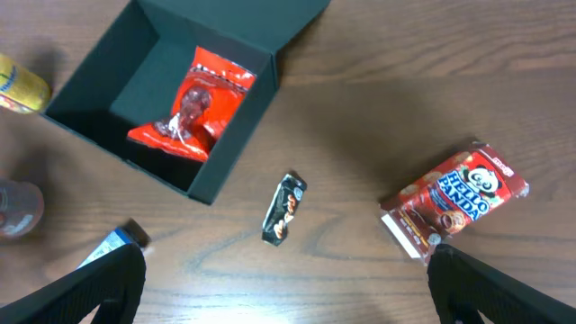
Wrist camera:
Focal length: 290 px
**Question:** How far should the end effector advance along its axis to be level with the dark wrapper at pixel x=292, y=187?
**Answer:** 23.1 cm.

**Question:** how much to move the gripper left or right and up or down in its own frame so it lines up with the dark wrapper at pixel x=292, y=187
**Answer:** 0.8 cm to the right, 10.2 cm down.

